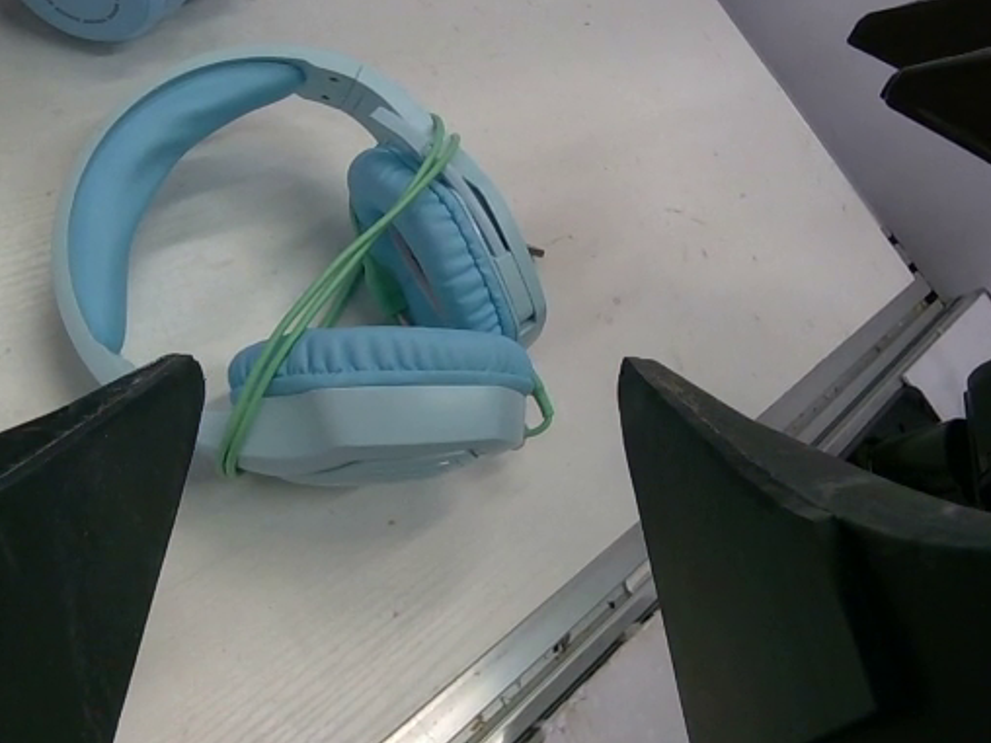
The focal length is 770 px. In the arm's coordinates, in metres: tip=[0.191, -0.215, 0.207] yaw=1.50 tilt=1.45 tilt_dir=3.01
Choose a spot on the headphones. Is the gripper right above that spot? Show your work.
Headphones: pixel (430, 252)
Going straight down, the gripper lands at: (184, 558)
Offset right in the picture: about 0.060 m
Offset up in the picture: about 0.112 m
Picture right, in the arm's axes = (cos(yaw), sin(yaw)) = (cos(1.50), sin(1.50)) = (0.071, 0.997)
Picture up, in the arm's axes = (-sin(yaw), cos(yaw)) = (-0.997, 0.071)
Move = offset right * picture right + offset up * picture up = 0.060 * (0.071, 0.997) + 0.112 * (-0.997, 0.071) = (-0.107, 0.068) m
New position = tip + move = (0.191, -0.215) + (-0.107, 0.068) = (0.084, -0.147) m
Distance to move = sqrt((-0.107)^2 + 0.068^2) = 0.127 m
Lined up (within 0.02 m)? 0.127 >= 0.02, so no
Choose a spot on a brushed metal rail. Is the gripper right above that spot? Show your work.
Brushed metal rail: pixel (537, 632)
Going straight down, the gripper lands at: (184, 558)
Offset right in the picture: about 0.163 m
Offset up in the picture: about -0.017 m
Picture right, in the arm's axes = (cos(yaw), sin(yaw)) = (cos(1.50), sin(1.50)) = (0.071, 0.997)
Picture up, in the arm's axes = (-sin(yaw), cos(yaw)) = (-0.997, 0.071)
Move = offset right * picture right + offset up * picture up = 0.163 * (0.071, 0.997) + (-0.017) * (-0.997, 0.071) = (0.029, 0.161) m
New position = tip + move = (0.191, -0.215) + (0.029, 0.161) = (0.220, -0.054) m
Distance to move = sqrt(0.029^2 + 0.161^2) = 0.164 m
Lined up (within 0.02 m)? 0.164 >= 0.02, so no
